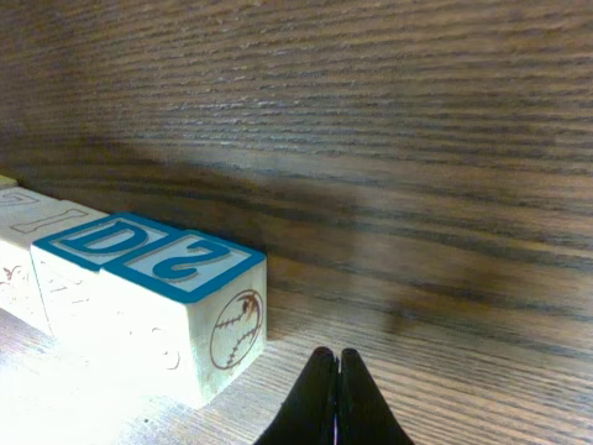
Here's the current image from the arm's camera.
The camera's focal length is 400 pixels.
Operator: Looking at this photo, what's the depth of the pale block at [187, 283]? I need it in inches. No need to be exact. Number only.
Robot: 4
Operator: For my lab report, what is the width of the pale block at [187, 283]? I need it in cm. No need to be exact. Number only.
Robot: 4
